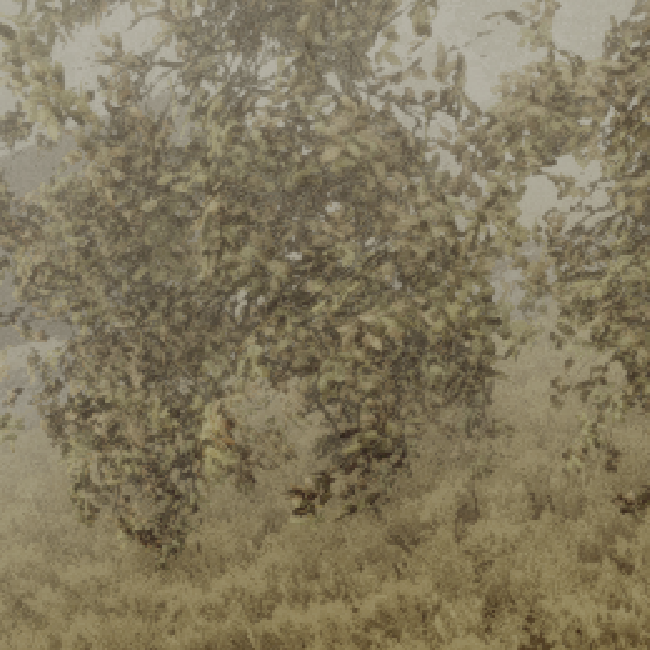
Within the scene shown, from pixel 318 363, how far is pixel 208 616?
241cm

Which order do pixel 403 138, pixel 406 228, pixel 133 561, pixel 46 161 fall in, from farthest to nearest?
pixel 46 161 → pixel 133 561 → pixel 403 138 → pixel 406 228

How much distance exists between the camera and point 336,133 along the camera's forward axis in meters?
6.41

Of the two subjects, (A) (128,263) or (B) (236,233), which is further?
(A) (128,263)

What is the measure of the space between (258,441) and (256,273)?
2703 mm

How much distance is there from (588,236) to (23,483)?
8.59 meters

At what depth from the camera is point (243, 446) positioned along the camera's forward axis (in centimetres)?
779

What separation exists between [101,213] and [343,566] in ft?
12.5

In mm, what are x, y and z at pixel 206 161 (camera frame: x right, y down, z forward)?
(-956, -1221, 6464)

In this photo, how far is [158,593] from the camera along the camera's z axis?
22.6 ft

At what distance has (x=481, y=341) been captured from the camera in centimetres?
681

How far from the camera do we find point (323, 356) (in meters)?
6.73

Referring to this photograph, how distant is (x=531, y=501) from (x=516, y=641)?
7.74ft

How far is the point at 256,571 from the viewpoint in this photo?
6.87m

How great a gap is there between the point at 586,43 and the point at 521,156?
2269 cm

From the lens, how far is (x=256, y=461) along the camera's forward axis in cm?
762

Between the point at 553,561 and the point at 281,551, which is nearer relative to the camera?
the point at 553,561

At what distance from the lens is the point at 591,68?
5.75 metres

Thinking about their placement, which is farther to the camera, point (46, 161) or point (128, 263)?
point (46, 161)

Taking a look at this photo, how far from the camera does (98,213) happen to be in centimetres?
746

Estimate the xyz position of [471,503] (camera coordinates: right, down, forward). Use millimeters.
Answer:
(1450, 1845, 8144)

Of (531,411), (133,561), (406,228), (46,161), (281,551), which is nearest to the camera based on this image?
(406,228)

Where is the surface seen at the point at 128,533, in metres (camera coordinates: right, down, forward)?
(-1.77, 1.88, 6.83)
